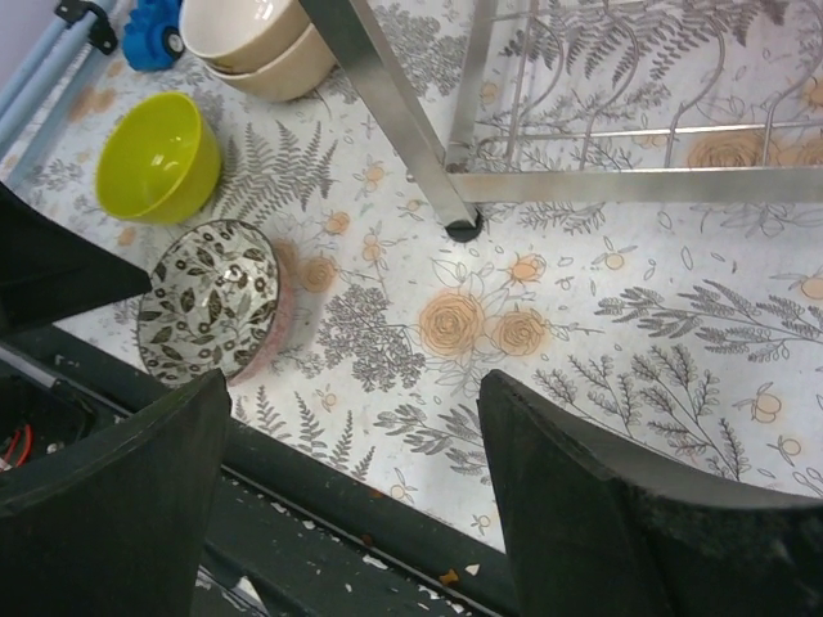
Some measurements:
[request] Which way, left or right, should the patterned bowl near [215, 314] be pushed, as seen from the camera, to bring it to the middle of the picture?
A: left B: right
[reply] B
[request] Swinging the camera to the right, is the white bowl near [238, 32] lost from view later or earlier than the middle of the current shot?
A: earlier B: later
[reply] A
[request] If the camera pans left, will the white bowl near [238, 32] drift toward the middle of the frame?
A: no B: yes
[reply] B
[request] Would the patterned bowl near [215, 314] appear on the left or right if this photo were shown unmirrored?
A: left B: right
[reply] A
